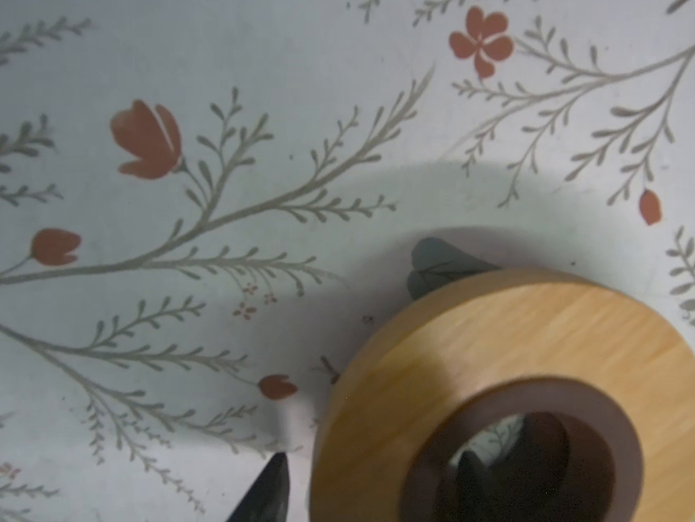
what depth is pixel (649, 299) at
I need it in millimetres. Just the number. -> 101
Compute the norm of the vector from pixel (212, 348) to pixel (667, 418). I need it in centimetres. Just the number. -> 11.4
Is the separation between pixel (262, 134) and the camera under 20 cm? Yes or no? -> yes
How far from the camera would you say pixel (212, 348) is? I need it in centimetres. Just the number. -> 9.7
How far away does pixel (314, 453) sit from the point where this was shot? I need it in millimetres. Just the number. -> 80
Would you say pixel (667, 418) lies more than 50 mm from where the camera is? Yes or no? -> yes
